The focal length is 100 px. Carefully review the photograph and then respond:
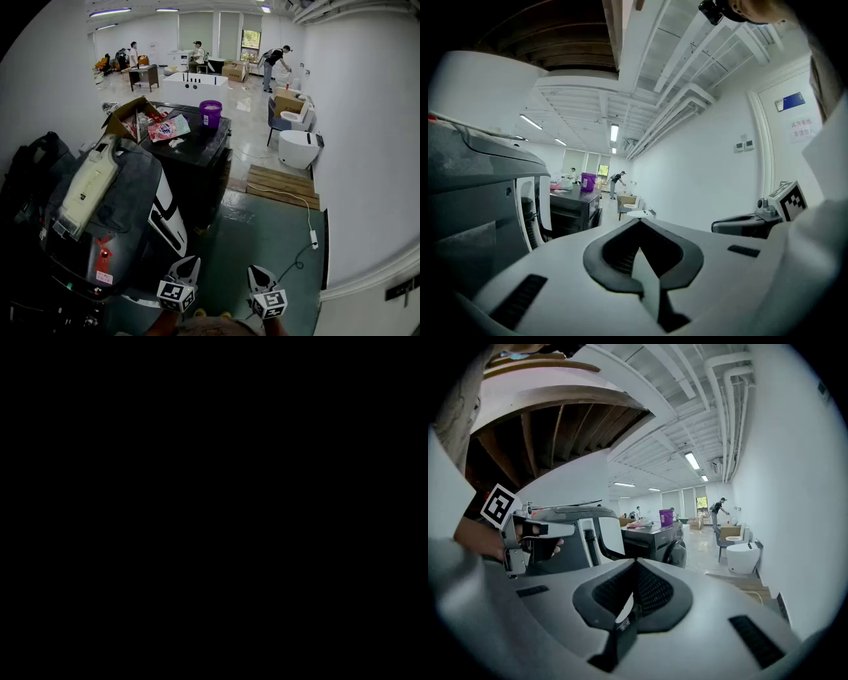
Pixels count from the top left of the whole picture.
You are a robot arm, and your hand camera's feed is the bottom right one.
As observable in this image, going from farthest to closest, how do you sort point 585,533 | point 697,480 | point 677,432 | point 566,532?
point 697,480, point 677,432, point 585,533, point 566,532

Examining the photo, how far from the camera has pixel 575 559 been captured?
36.1cm

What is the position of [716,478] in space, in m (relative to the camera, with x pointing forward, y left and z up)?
(3.839, -3.699, 1.555)

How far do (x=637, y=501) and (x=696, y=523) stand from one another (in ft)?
11.374

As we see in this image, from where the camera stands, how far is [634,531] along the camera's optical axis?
0.815 meters

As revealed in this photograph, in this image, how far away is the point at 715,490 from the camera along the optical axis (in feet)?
13.305

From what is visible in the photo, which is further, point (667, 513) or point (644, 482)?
point (644, 482)

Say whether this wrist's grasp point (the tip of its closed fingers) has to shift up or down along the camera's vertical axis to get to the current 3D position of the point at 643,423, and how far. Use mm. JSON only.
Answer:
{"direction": "up", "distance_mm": 1448}

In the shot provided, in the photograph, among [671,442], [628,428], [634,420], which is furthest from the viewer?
[671,442]

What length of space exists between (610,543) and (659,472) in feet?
13.474

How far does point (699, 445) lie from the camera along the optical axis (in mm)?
2054

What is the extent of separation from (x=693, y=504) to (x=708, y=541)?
2.265 m

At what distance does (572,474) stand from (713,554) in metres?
3.637

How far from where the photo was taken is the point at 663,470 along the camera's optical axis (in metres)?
3.824

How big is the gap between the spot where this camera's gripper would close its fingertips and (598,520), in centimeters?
43.4

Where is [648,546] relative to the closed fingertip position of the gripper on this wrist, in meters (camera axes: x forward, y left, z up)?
(0.604, -0.083, -0.209)

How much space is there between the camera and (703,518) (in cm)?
455.4

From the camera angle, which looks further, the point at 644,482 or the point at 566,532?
the point at 644,482

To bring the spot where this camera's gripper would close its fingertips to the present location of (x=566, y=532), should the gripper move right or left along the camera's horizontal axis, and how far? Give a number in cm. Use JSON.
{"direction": "left", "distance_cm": 14.2}

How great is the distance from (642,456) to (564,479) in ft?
7.100

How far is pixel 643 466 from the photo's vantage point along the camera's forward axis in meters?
3.401

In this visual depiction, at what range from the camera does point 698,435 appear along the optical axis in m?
1.698

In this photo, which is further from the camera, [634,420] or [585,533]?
[634,420]

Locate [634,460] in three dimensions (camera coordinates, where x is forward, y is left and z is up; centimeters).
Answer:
(288.1, 10.7, 157.3)

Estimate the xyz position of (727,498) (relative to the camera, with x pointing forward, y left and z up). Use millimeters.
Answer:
(3664, -4204, 588)

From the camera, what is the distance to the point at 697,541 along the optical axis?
313.2 cm

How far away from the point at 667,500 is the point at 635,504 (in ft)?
6.038
